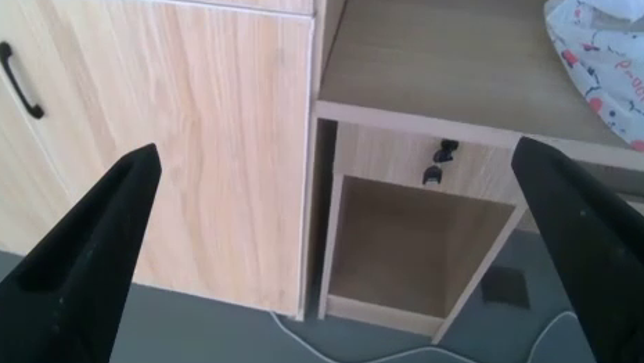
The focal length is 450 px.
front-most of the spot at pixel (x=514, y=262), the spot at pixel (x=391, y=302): The spot at pixel (x=391, y=302)
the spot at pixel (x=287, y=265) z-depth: 86.4cm
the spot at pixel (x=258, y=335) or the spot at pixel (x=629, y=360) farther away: The spot at pixel (x=258, y=335)
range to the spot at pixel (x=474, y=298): 115.3cm
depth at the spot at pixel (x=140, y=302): 108.7cm
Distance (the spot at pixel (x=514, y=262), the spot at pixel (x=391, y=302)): 39.8cm
